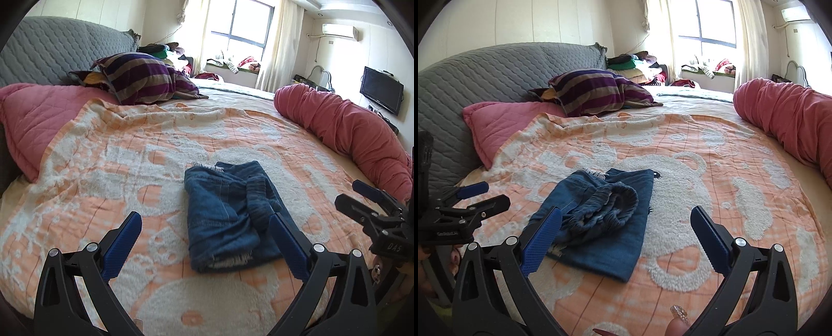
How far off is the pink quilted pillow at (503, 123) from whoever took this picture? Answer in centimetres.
approximately 49.8 cm
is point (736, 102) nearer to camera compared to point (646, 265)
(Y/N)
N
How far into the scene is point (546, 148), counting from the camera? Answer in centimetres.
approximately 54.8 cm
